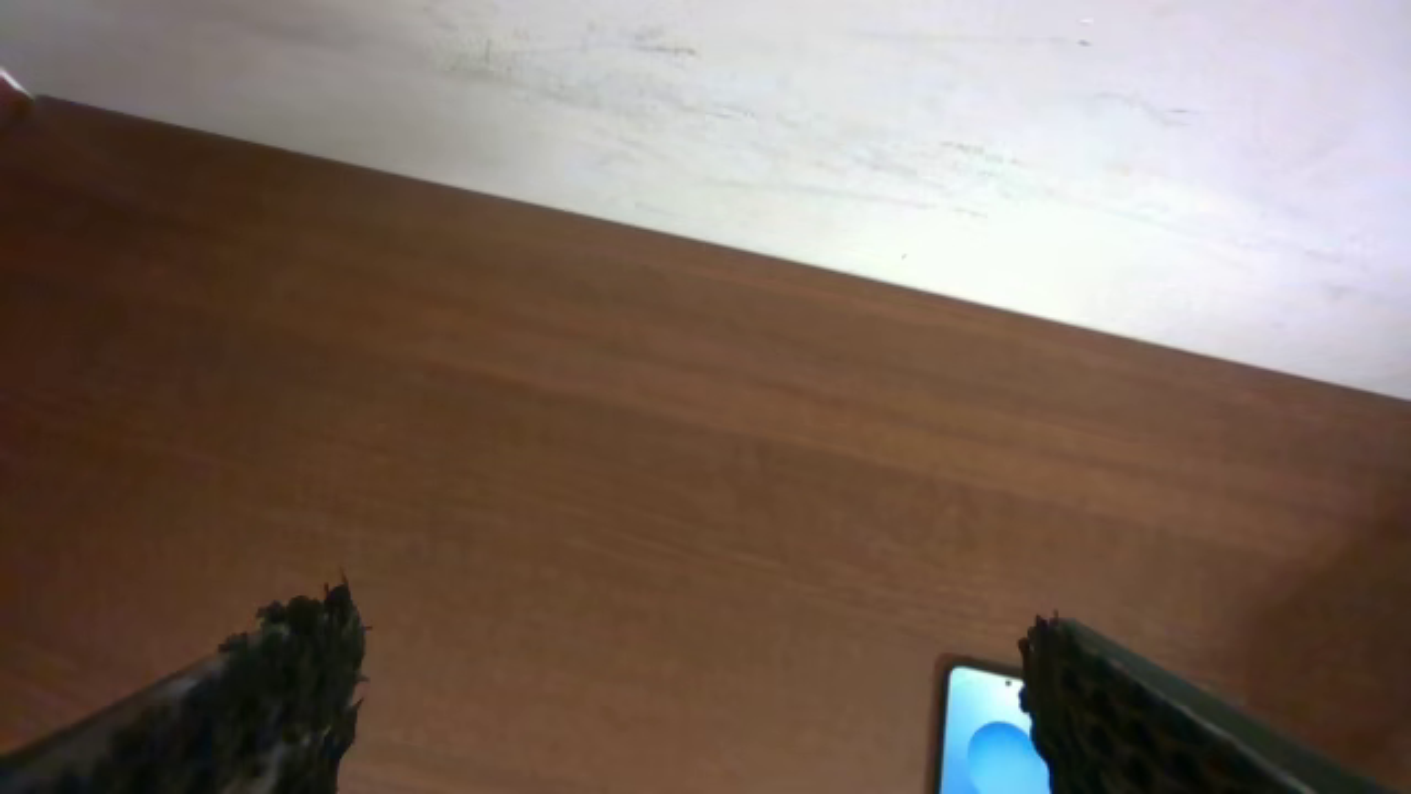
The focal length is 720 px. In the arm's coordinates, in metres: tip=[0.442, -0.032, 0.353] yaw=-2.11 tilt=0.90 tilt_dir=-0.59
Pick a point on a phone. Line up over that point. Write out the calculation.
Phone: pixel (993, 764)
Where the gripper would land: (662, 716)
Gap right in the picture: about 0.197 m
Gap up in the picture: about -0.025 m
Picture right, in the arm's axes = (cos(yaw), sin(yaw)) = (cos(-2.11), sin(-2.11)) = (-0.513, -0.858)
Picture up, in the arm's axes = (-sin(yaw), cos(yaw)) = (0.858, -0.513)
Move = gap right * picture right + gap up * picture up = 0.197 * (-0.513, -0.858) + (-0.025) * (0.858, -0.513) = (-0.123, -0.156) m
Target = tip + move = (0.442, -0.032) + (-0.123, -0.156) = (0.319, -0.188) m
Distance to move = sqrt((-0.123)^2 + (-0.156)^2) = 0.199 m
Lined up already (within 0.02 m)? 0.199 >= 0.02, so no
